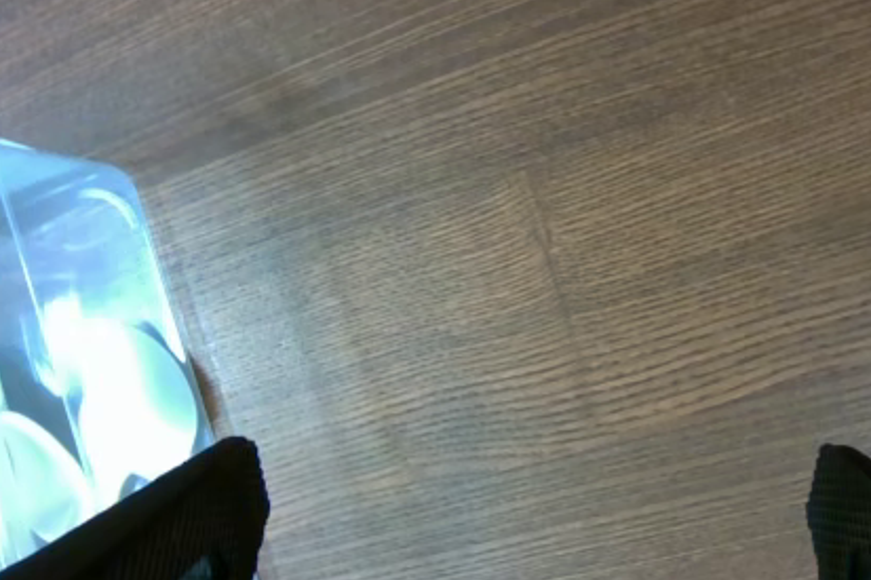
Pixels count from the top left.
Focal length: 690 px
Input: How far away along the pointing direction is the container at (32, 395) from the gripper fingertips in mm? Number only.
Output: 154
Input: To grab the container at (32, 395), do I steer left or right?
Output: left
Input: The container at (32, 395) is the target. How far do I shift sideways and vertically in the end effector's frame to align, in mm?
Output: left 211 and down 111
